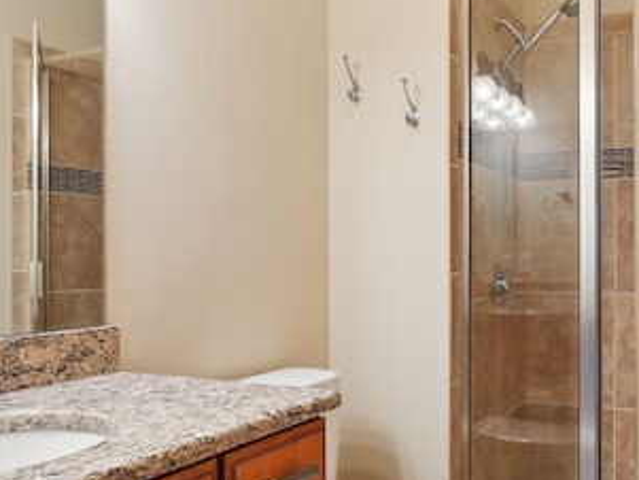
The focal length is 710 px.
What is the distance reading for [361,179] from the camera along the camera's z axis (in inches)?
89.8

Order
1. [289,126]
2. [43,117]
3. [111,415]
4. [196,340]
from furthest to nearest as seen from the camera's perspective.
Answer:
[289,126] > [196,340] > [43,117] > [111,415]

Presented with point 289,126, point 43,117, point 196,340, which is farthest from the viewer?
point 289,126

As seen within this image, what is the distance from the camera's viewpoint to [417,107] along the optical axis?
7.17 feet

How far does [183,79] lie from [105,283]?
1.80 feet

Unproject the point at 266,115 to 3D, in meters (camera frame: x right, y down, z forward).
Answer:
(-0.15, -0.35, 2.05)

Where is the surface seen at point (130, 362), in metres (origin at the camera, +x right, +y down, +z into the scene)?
(-0.41, 0.27, 1.57)

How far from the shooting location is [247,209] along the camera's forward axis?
77.4 inches

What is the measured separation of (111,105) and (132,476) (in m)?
0.98

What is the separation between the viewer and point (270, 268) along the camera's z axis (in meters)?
2.05

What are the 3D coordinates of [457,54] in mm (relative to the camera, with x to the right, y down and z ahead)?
(437, -581, 2209)

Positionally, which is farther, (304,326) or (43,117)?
(304,326)

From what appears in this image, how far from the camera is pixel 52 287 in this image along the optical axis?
1410 millimetres

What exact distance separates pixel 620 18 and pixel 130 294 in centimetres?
170

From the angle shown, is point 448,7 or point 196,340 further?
point 448,7

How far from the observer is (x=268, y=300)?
2.04 meters

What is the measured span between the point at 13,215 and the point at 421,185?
1208 mm

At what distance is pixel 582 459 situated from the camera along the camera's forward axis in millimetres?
2235

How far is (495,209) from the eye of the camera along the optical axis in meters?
2.34

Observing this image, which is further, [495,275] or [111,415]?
[495,275]

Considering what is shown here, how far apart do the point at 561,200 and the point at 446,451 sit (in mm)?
885

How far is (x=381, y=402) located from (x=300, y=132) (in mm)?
888

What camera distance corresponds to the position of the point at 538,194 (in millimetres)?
2318
